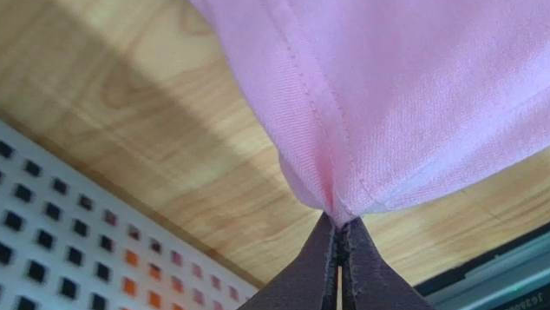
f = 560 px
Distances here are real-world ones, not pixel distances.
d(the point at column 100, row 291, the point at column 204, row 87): 2.9 inches
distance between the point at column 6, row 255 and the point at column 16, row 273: 0.2 inches
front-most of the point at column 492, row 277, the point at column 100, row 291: the point at column 100, row 291
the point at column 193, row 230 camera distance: 9.8 inches
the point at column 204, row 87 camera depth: 7.9 inches
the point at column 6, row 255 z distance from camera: 6.4 inches
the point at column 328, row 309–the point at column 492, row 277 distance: 8.5 inches
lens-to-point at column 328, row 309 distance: 3.3 inches
